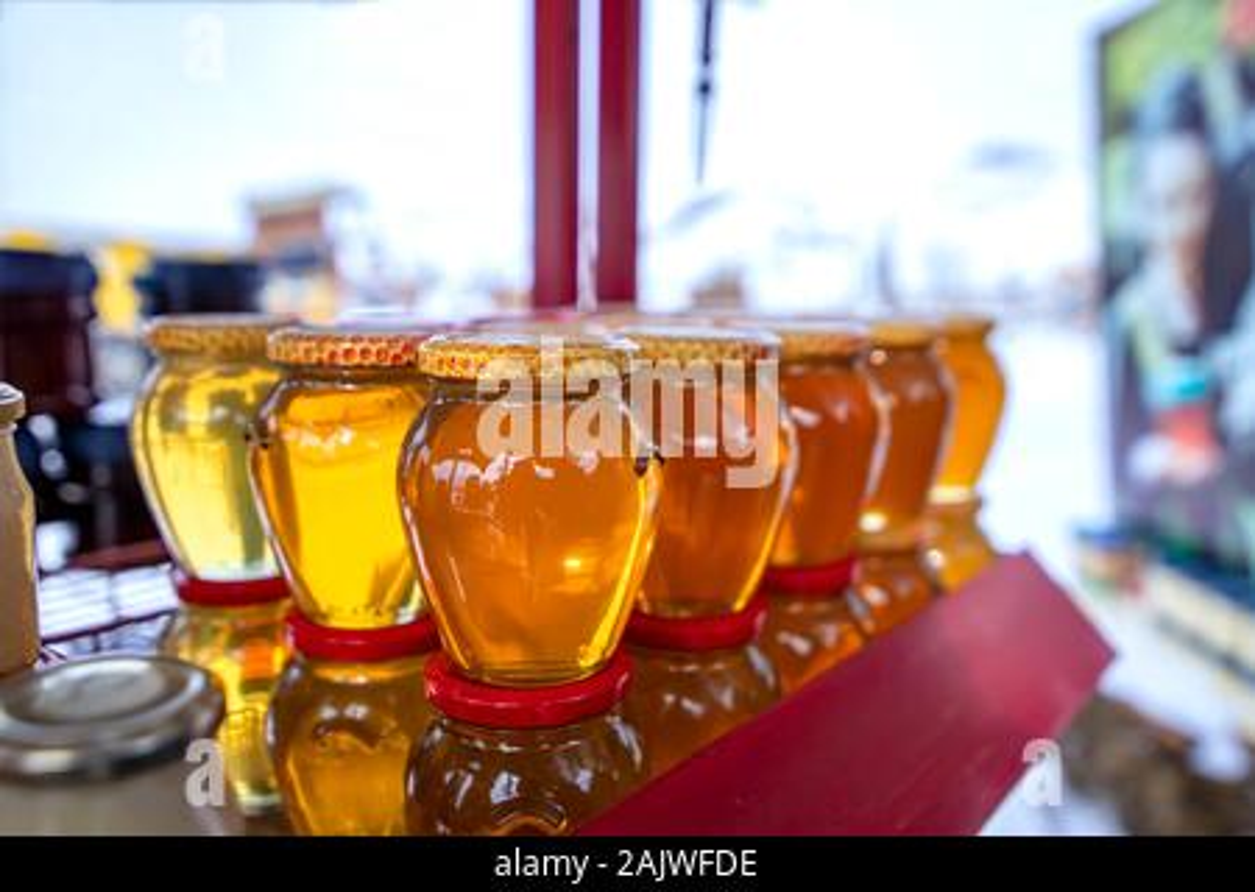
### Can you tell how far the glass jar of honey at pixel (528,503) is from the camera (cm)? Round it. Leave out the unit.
55

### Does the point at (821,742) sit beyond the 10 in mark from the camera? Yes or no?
Yes

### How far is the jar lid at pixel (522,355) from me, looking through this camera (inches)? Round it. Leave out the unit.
22

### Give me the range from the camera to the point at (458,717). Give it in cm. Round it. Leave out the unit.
59

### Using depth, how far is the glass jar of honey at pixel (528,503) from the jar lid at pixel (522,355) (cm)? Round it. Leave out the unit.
5

